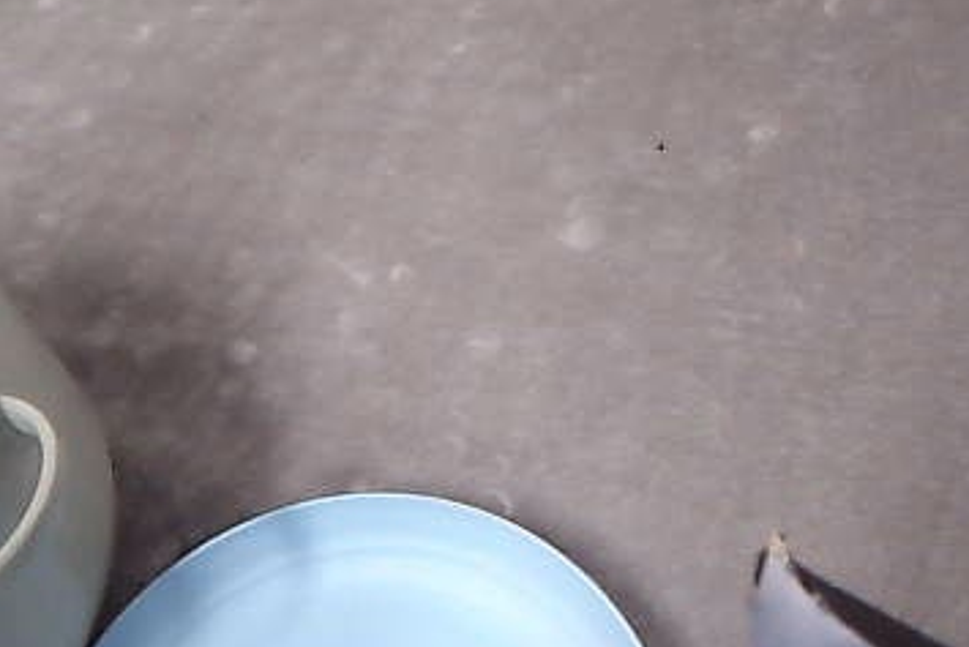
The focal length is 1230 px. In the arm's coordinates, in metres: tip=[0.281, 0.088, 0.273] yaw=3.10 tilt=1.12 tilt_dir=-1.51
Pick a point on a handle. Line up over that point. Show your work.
Handle: at (20, 410)
Where the gripper would land: below the image
Gap right in the image: about -0.129 m
Gap up in the image: about 0.153 m
Image right, in the arm's axes = (cos(yaw), sin(yaw)) = (cos(3.10), sin(3.10)) = (-0.999, 0.042)
Image up, in the arm's axes = (-sin(yaw), cos(yaw)) = (-0.042, -0.999)
Move = gap right * image right + gap up * image up = -0.129 * (-0.999, 0.042) + 0.153 * (-0.042, -0.999) = (0.122, -0.158) m
Target = tip + move = (0.281, 0.088) + (0.122, -0.158) = (0.403, -0.070) m
Distance to move = sqrt(0.122^2 + (-0.158)^2) = 0.200 m
Already lined up (within 0.02 m)? 0.200 >= 0.02, so no
